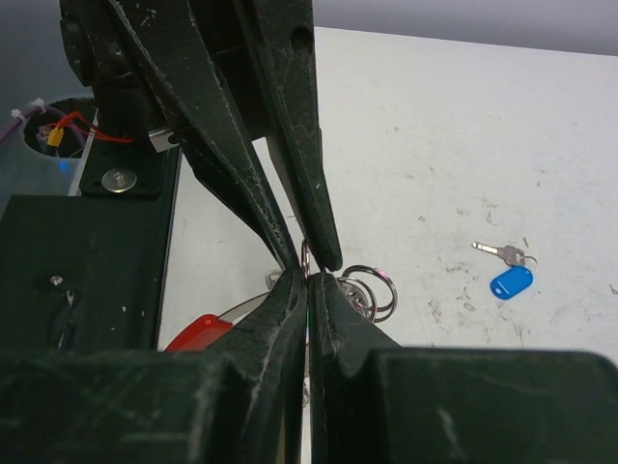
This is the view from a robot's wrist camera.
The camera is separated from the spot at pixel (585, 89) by 62.8 centimetres.
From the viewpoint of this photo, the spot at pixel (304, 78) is 14.0 centimetres away.
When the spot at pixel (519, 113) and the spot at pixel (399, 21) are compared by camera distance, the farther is the spot at pixel (399, 21).
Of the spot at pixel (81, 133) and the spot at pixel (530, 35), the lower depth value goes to the spot at pixel (81, 133).
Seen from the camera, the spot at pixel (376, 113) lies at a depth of 51.4 centimetres.
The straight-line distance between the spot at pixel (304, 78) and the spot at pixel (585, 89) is 66.9 centimetres.
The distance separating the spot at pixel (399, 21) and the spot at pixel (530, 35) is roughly 24.0 centimetres.
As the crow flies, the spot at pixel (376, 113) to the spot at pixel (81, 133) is 32.7 centimetres.
